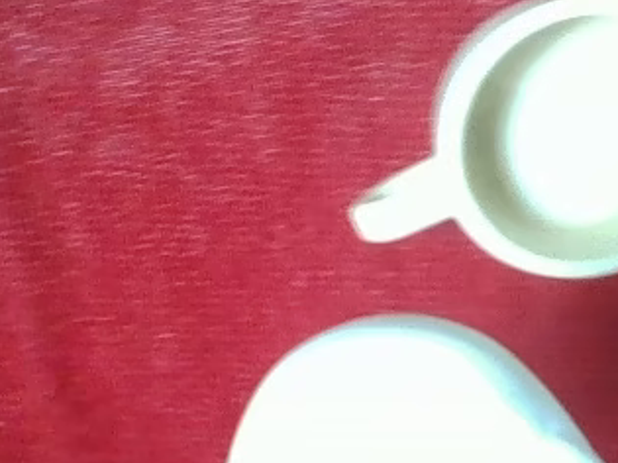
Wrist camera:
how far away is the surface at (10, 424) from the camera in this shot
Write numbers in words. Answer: Eleven inches
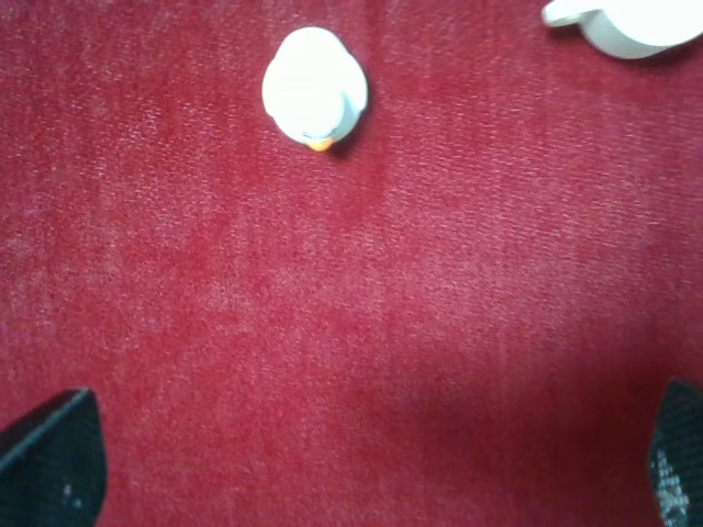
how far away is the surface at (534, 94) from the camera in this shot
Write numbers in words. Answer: Thirteen inches
